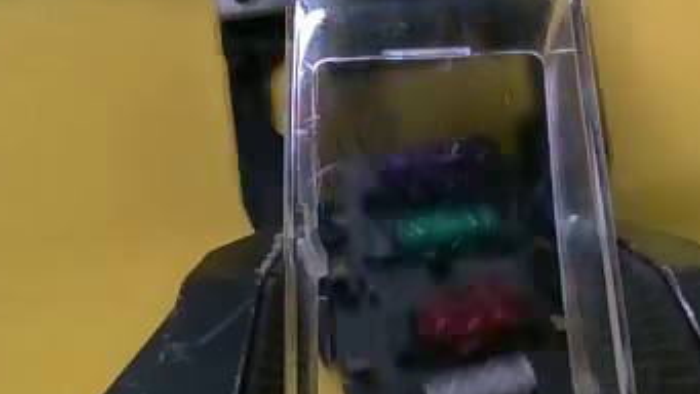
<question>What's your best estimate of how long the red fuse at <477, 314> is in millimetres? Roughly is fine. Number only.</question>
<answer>14</answer>
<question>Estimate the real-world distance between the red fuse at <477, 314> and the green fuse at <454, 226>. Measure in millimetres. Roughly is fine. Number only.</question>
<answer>11</answer>
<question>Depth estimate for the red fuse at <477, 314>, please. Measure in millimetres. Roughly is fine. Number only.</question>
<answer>100</answer>
